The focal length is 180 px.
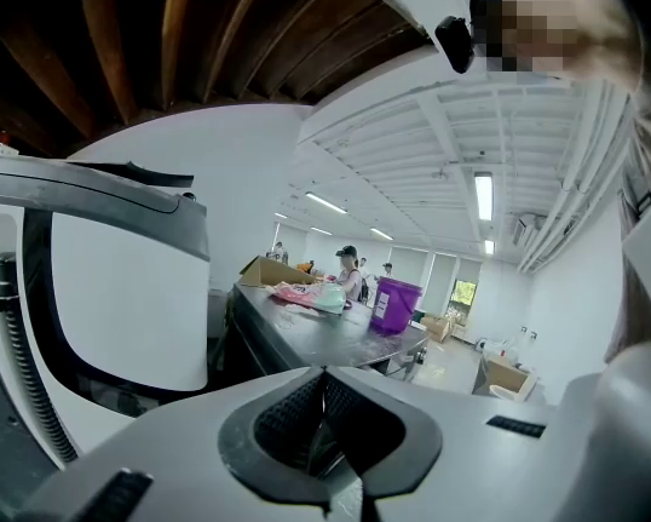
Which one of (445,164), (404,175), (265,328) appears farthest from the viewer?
(404,175)

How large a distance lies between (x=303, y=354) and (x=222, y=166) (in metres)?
1.49

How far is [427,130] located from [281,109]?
146.1cm

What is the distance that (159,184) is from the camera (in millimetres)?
330

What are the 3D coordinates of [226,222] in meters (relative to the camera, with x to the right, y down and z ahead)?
(-0.776, -0.317, 1.334)

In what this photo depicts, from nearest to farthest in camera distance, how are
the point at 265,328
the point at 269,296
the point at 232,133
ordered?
the point at 265,328 < the point at 269,296 < the point at 232,133

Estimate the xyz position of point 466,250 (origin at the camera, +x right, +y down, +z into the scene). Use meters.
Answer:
(3.534, -0.328, 3.973)

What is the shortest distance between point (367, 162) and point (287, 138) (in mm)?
1416

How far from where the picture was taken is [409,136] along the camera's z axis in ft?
5.75

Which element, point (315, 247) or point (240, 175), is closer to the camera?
point (240, 175)

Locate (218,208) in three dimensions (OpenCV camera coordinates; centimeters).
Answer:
(-81.7, -41.2, 126.8)

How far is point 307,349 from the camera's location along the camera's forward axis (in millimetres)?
306

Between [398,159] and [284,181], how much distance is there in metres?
1.59

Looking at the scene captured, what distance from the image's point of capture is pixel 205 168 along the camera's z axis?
1.14 m

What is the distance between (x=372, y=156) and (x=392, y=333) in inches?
98.95

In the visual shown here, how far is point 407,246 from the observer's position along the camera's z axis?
4477 mm

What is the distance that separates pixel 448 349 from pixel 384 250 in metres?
2.87

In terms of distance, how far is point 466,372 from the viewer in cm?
242.2

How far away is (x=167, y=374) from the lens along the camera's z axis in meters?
0.21

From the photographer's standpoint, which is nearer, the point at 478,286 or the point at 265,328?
the point at 265,328

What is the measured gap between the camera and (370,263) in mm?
4710

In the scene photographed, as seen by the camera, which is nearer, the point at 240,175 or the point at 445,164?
the point at 240,175

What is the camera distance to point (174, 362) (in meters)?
0.22
